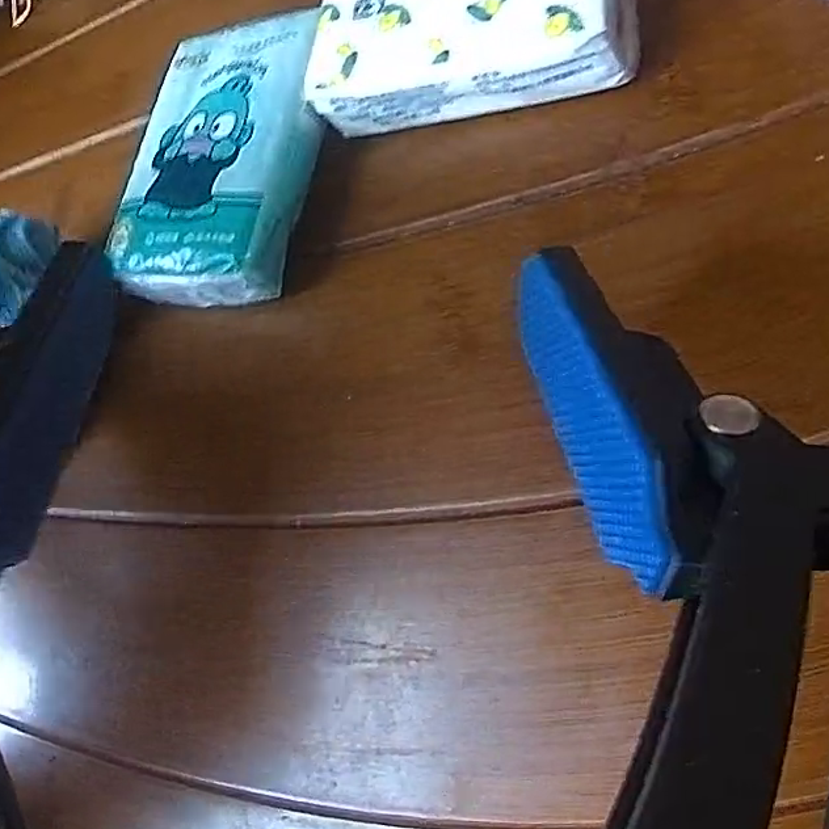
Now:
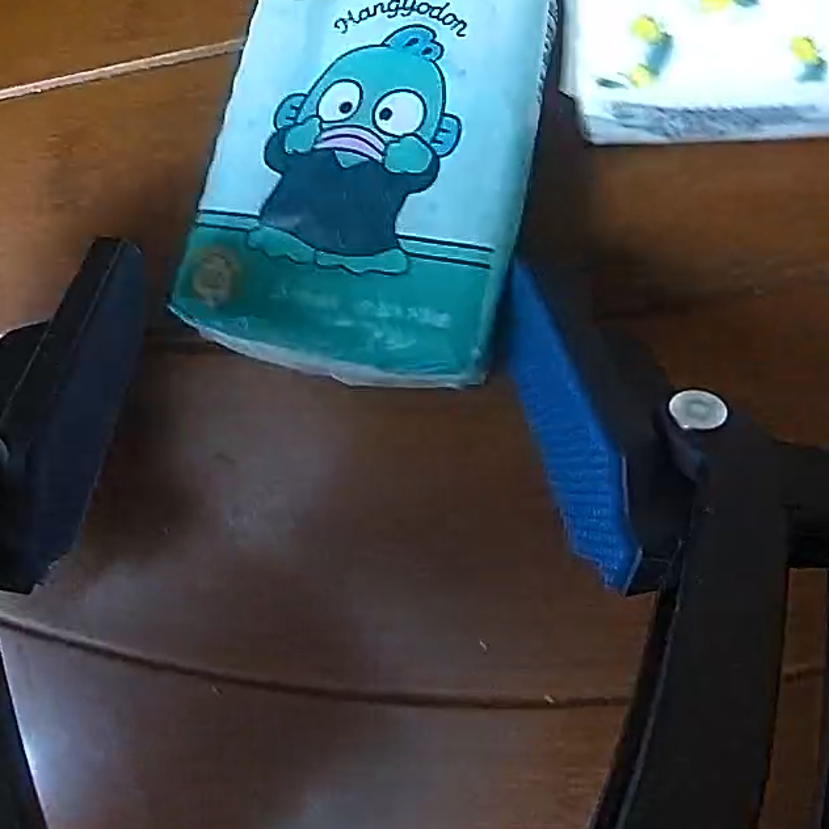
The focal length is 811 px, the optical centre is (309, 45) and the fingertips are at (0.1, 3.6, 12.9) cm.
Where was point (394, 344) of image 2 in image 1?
[205, 257]
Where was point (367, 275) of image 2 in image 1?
[193, 219]
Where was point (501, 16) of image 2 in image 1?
[286, 60]
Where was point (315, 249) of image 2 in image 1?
[169, 210]
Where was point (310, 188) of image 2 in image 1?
[172, 177]
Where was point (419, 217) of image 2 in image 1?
[224, 182]
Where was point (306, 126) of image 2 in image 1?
[175, 143]
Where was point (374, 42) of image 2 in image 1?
[217, 89]
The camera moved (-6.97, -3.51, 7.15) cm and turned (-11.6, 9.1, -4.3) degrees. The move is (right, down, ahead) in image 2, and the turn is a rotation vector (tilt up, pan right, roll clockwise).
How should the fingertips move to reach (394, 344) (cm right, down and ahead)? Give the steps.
Match in image 1: (205, 257)
Lens distortion: small
Corrected for the turn = (205, 257) rotated by (11.6, -9.1, 4.3) degrees = (66, 79)
Disparity in x = 66 - 394 = -328 px
Pixels from centre = 66 - 309 = -243 px
Depth = (focal length * move right - pixels from centre * move ahead) / disparity = (811 * (-6.97) - (-243) * 7.15) / (-328) = (-5652.67 - (-1737.45)) / (-328) = -3915.22 / (-328) = 11.9 cm
Right of the camera ≈ 1.3 cm
Down from the camera ≈ 4.6 cm
Offset = (right, down, depth) - fingertips = (1.3, 4.6, 11.9) - (0.1, 3.6, 12.9) = (1.2, 1.0, -1.0) cm
Would the fingertips close on that exact spot? yes
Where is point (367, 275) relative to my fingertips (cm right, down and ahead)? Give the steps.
Match in image 1: (193, 219)
Lens distortion: small
Corrected for the turn = (193, 219) rotated by (11.6, -9.1, 4.3) degrees = (54, 41)
Disparity in x = 54 - 367 = -313 px
Pixels from centre = 54 - 309 = -255 px
Depth = (focal length * move right - pixels from centre * move ahead) / disparity = (811 * (-6.97) - (-255) * 7.15) / (-313) = (-5652.67 - (-1823.25)) / (-313) = -3829.42 / (-313) = 12.2 cm
Right of the camera = (x - centre x) * depth / focal length = (367 - 309) * 12.2 / 811 = 0.9 cm
Down from the camera = (y - centre y) * depth / focal length = (275 - 45) * 12.2 / 811 = 3.5 cm
Offset = (right, down, depth) - fingertips = (0.9, 3.5, 12.2) - (0.1, 3.6, 12.9) = (0.8, -0.1, -0.7) cm
Would the fingertips close on that exact spot? yes
